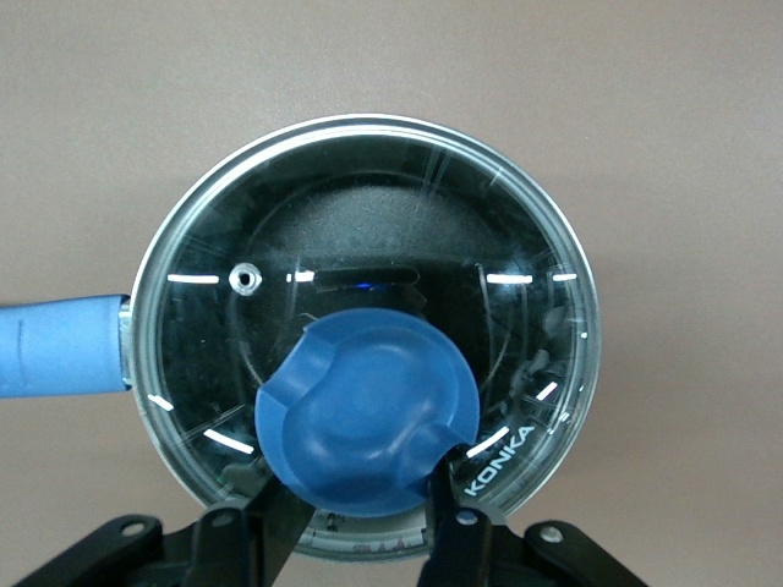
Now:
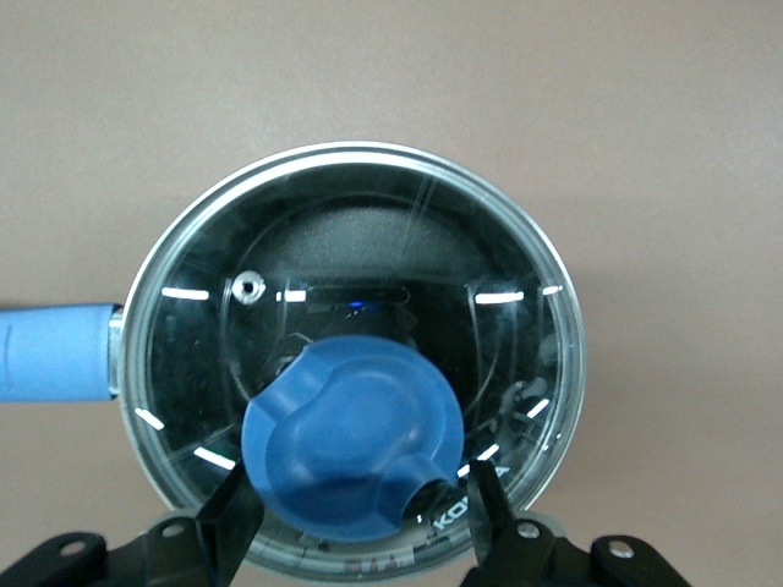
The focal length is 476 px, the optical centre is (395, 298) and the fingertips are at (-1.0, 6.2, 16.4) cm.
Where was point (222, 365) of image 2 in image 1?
[231, 347]
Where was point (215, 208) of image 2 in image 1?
[225, 183]
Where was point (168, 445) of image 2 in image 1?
[181, 429]
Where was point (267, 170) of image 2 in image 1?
[277, 143]
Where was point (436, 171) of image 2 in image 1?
[449, 144]
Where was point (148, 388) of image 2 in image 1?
[160, 375]
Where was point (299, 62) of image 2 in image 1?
[306, 26]
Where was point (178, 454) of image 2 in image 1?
[189, 436]
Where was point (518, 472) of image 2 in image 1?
[527, 454]
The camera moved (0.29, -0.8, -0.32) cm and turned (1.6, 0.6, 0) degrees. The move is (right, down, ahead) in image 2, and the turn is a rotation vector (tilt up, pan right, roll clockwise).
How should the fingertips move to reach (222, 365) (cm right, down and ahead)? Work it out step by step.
Match in image 1: (231, 347)
Lens distortion: small
With the camera's turn undone = (231, 347) rotated by (-1.6, -0.6, 0) degrees = (225, 361)
Parallax in y = 361 - 365 = -4 px, too small to triangulate
Depth ≈ 18.1 cm
Right of the camera = (x - centre x) × depth / focal length = (222 - 395) × 18.1 / 476 = -6.6 cm
Down from the camera = (y - centre y) × depth / focal length = (365 - 298) × 18.1 / 476 = 2.5 cm
Offset = (right, down, depth) - fingertips = (-6.6, 2.5, 18.1) - (-1.0, 6.2, 16.4) = (-5.6, -3.7, 1.7) cm
Would the fingertips close on that exact spot? no
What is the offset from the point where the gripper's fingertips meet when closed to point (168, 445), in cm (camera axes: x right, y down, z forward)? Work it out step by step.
Match in image 1: (181, 429)
Lens distortion: small
With the camera's turn undone = (181, 429) rotated by (-1.6, -0.6, 0) degrees = (173, 444)
Parallax in x = 173 - 168 = 5 px, too small to triangulate
Depth ≈ 17.6 cm
Right of the camera = (x - centre x) × depth / focal length = (168 - 395) × 17.6 / 476 = -8.4 cm
Down from the camera = (y - centre y) × depth / focal length = (445 - 298) × 17.6 / 476 = 5.4 cm
Offset = (right, down, depth) - fingertips = (-8.4, 5.4, 17.6) - (-1.0, 6.2, 16.4) = (-7.4, -0.8, 1.2) cm
Would the fingertips close on that exact spot? no
